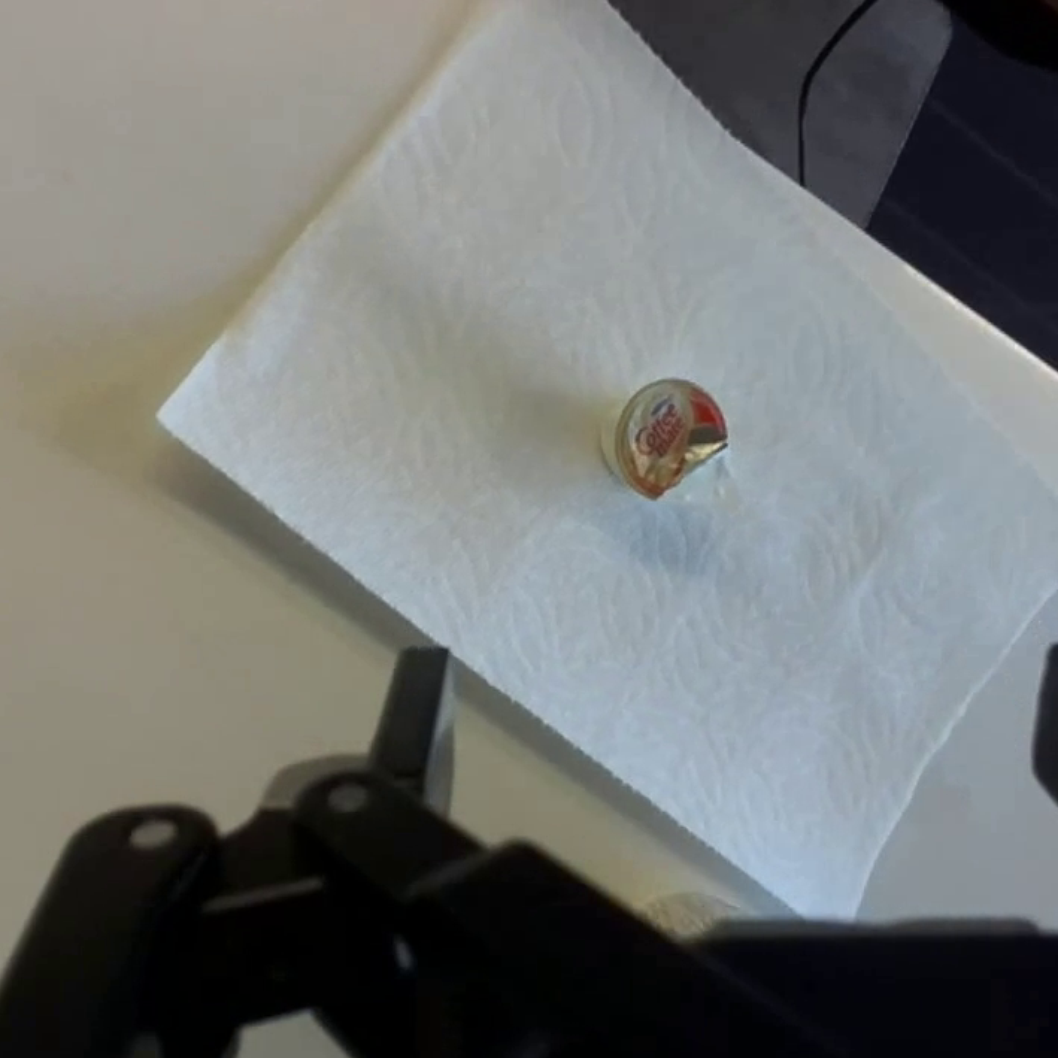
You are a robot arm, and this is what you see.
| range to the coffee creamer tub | 31.6 cm |
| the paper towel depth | 32.4 cm |
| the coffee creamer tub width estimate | 3.6 cm |
